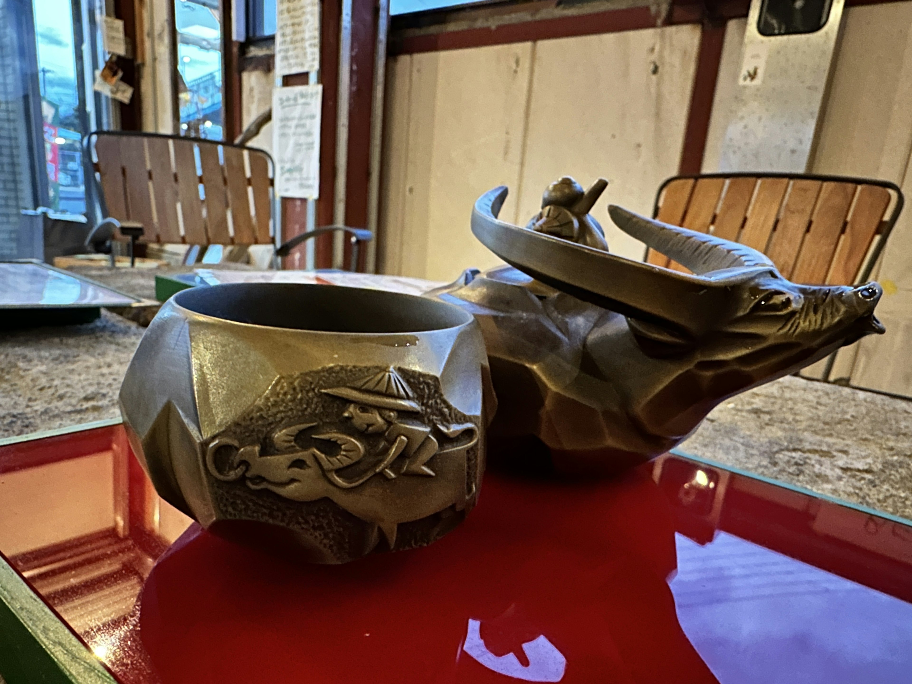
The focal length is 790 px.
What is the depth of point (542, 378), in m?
0.260
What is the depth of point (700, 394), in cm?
24.6
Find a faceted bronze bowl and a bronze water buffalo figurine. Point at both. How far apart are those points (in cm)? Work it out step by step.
Faceted bronze bowl: pixel (312, 414), depth ~ 19.3 cm
Bronze water buffalo figurine: pixel (635, 336), depth ~ 25.0 cm
Gap across the image ~ 9.4 cm
Depth gap = 25.0 - 19.3 = 5.7 cm
Total distance = sqrt(gap across the image**2 + depth gap**2) = sqrt(9.4**2 + 5.7**2) = 11.0 cm
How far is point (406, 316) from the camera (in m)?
0.258
